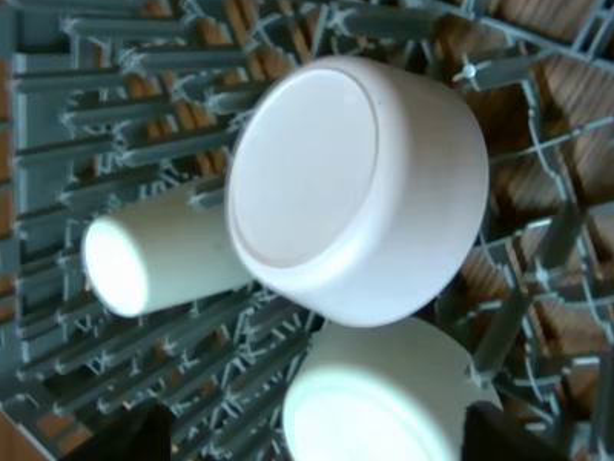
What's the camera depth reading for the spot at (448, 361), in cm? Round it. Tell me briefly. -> 22 centimeters, roughly.
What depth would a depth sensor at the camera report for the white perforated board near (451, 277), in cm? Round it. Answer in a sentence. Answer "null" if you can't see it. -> null
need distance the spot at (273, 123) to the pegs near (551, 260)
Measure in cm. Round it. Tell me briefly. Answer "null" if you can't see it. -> 13 centimeters or so.
